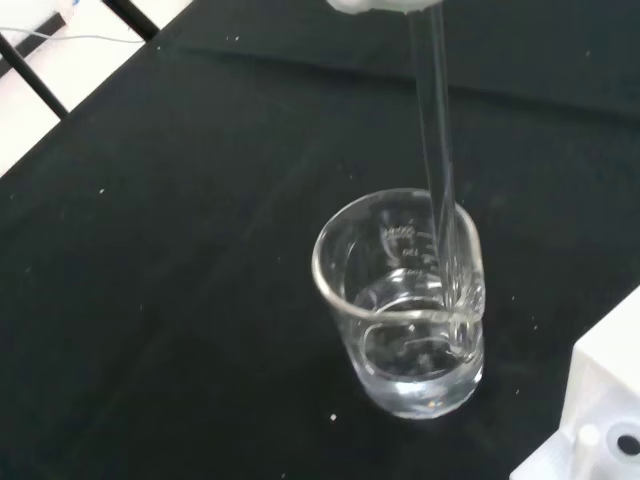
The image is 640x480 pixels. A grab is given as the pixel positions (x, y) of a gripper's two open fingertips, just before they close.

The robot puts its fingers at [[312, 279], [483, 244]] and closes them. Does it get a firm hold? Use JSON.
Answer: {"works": true}

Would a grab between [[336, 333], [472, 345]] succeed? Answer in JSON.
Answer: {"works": false, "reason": "too_narrow"}

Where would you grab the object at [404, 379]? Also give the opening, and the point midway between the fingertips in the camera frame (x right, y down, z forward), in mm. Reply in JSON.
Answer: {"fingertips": [[304, 311], [506, 266]], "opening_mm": 89, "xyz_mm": [35, 21, 264]}

